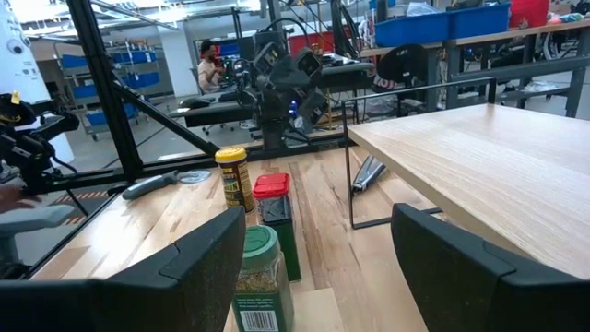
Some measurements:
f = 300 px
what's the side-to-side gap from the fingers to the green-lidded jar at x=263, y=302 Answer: left by 3.4 cm
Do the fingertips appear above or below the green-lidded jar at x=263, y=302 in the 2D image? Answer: above
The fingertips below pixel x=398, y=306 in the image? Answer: no
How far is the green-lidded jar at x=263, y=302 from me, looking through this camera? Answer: roughly 23.6 cm
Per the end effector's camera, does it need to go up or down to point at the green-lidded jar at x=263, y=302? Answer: down
